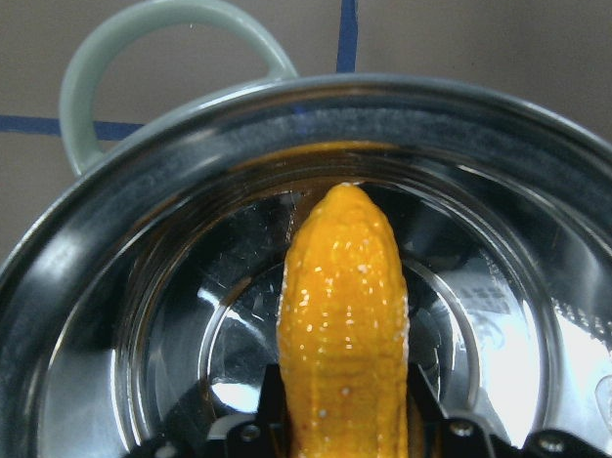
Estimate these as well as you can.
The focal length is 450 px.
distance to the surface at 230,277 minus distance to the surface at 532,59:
-3.7 centimeters.
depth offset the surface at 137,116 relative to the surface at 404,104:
12.5 centimeters.
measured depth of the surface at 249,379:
21.6 centimeters.
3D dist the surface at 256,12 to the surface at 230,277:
14.6 centimeters.
